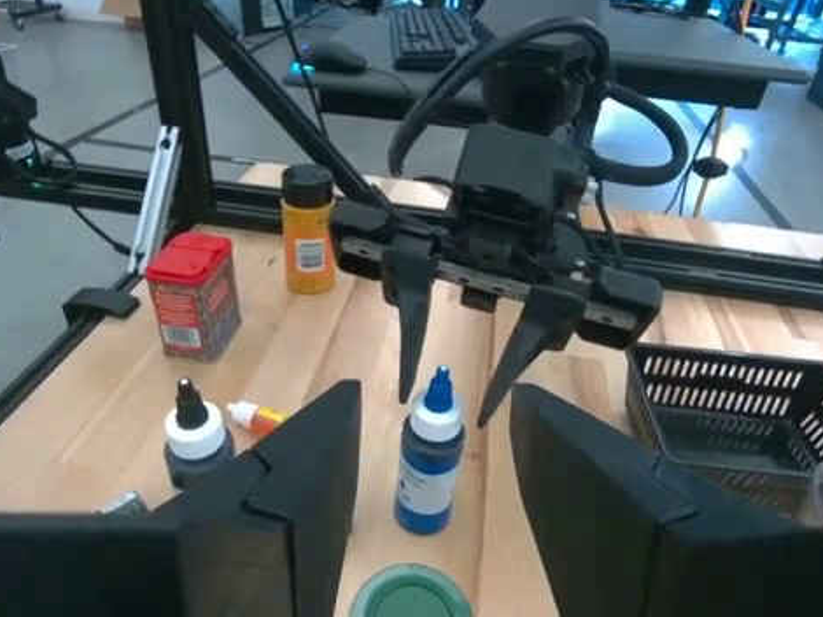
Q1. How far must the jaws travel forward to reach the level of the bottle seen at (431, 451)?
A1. 6.2 in

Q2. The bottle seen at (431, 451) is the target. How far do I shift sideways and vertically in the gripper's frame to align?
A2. 0.3 in to the right, 4.8 in down

